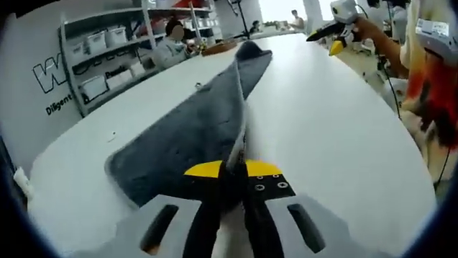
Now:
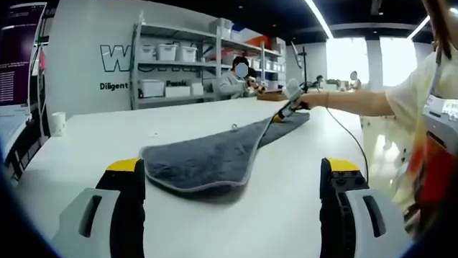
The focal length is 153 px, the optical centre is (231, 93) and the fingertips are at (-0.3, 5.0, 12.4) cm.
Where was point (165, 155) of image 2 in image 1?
[137, 158]
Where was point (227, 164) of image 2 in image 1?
[225, 125]
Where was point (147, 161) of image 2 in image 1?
[120, 178]
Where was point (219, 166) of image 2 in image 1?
[217, 133]
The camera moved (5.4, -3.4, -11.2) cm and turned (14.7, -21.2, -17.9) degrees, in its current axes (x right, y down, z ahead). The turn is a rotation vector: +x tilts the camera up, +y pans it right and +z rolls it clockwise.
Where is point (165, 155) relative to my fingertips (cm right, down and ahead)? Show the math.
Match in image 1: (137, 158)
Lens distortion: too large to triangulate
Depth ~ 31.6 cm
Right of the camera ~ -15.8 cm
Down from the camera ~ 14.7 cm
Offset = (right, down, depth) - fingertips = (-15.8, 14.7, 31.6) - (-0.3, 5.0, 12.4) = (-15.5, 9.7, 19.2) cm
Between the fingers? no
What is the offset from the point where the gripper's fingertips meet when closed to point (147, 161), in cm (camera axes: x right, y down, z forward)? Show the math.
Match in image 1: (120, 178)
Lens distortion: too large to triangulate
Depth ~ 27.3 cm
Right of the camera ~ -18.5 cm
Down from the camera ~ 15.0 cm
Offset = (right, down, depth) - fingertips = (-18.5, 15.0, 27.3) - (-0.3, 5.0, 12.4) = (-18.2, 10.0, 14.9) cm
Between the fingers? no
